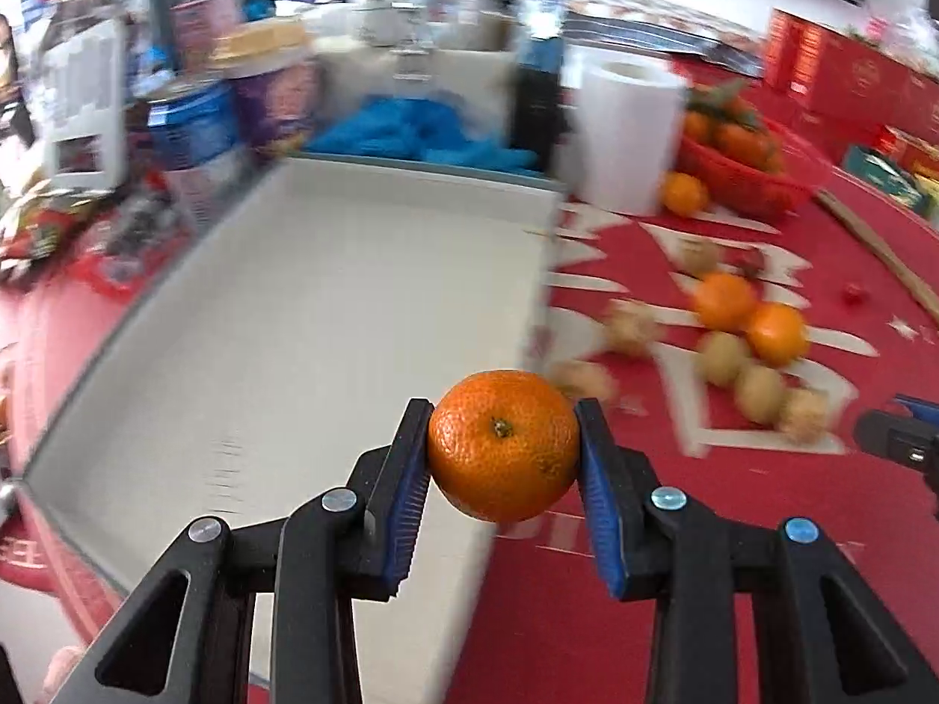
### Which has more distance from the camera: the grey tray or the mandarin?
grey tray

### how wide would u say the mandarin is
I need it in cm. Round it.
3

